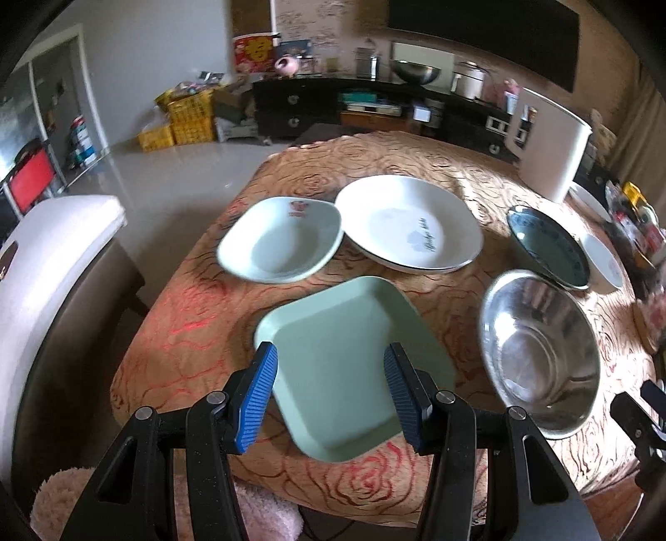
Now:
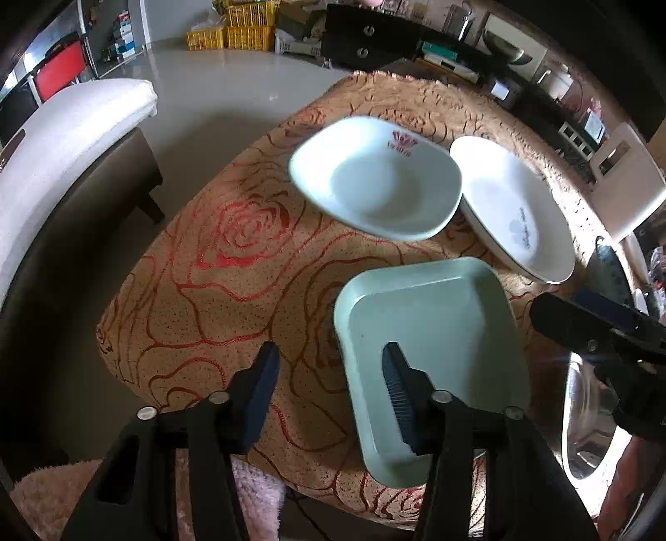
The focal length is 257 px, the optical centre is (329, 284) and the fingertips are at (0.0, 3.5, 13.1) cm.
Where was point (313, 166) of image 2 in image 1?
[235, 249]
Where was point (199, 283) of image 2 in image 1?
[174, 342]
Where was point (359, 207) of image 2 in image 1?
[272, 267]
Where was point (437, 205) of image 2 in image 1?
[324, 247]
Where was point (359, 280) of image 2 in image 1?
[273, 315]
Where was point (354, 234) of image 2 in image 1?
[272, 288]
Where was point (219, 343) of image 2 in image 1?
[192, 377]
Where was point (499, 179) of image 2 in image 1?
[397, 203]
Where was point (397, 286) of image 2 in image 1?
[306, 314]
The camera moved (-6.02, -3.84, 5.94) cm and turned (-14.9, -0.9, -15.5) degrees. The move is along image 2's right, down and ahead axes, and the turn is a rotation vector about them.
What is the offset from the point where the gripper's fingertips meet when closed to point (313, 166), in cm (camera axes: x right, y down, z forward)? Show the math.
Match in image 1: (235, 249)
Lens distortion: too large to triangulate
Depth by eye ≈ 17.6 cm
Right of the camera ≈ -1.2 cm
Down from the camera ≈ -8.7 cm
Offset = (right, down, depth) - fingertips = (-1.2, -8.7, 17.6) - (0.0, 3.5, 13.1) = (-1.2, -12.2, 4.5) cm
Would closing now pinch that exact spot? no
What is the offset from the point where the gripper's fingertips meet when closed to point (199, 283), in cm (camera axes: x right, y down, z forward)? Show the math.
Match in image 1: (174, 342)
Lens distortion: too large to triangulate
Depth by eye ≈ 15.0 cm
Right of the camera ≈ -8.3 cm
Down from the camera ≈ -0.1 cm
Offset = (right, down, depth) - fingertips = (-8.3, -0.1, 15.0) - (0.0, 3.5, 13.1) = (-8.3, -3.6, 1.9) cm
Would closing now pinch that exact spot? no
